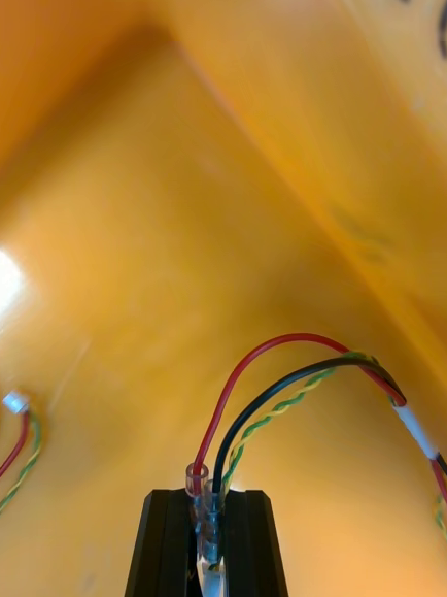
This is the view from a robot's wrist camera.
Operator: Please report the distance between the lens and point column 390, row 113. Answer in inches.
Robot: It's 2.0 in away.
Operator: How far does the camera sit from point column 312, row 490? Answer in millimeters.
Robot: I'd estimate 135 mm.
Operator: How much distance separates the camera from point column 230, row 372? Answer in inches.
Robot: The camera is 4.8 in from point column 230, row 372.
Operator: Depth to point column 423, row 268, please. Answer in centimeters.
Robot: Somewhere near 7.8 cm.
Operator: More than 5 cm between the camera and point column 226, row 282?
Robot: Yes
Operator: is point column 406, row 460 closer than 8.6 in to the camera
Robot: Yes
